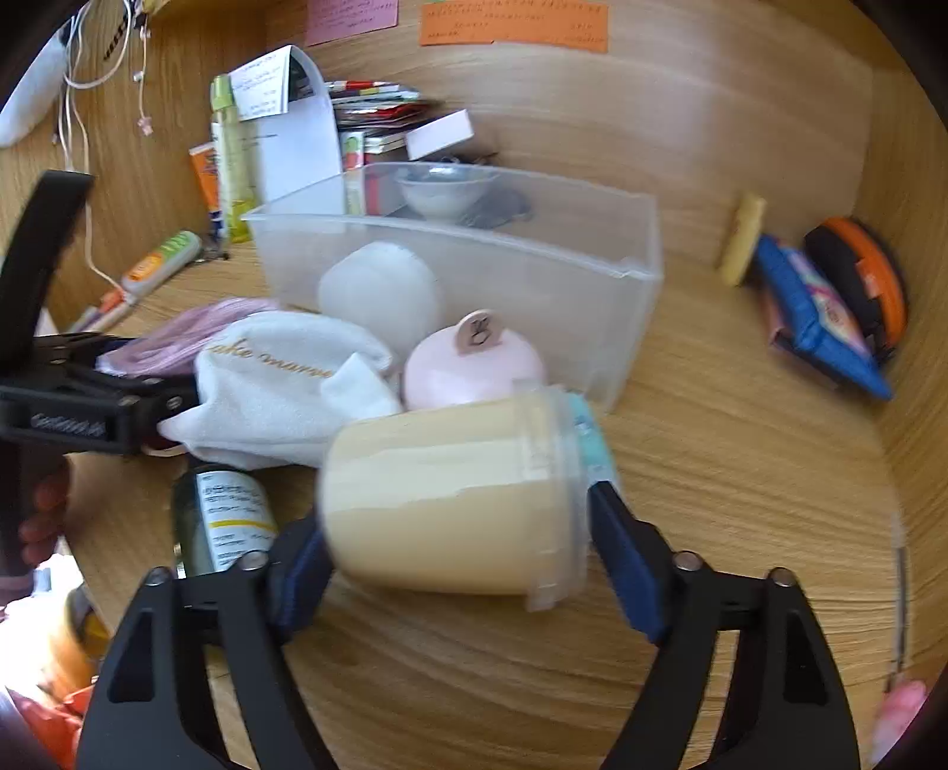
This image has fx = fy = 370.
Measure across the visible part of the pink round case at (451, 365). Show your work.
Real size ≈ 5.5 cm
Edge pixels: (402, 382), (528, 341)
Size in pixels = √((528 − 402)² + (382 − 341)²) = 133 px
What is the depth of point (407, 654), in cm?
9.9
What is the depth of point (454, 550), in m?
0.084
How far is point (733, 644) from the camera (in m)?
0.091
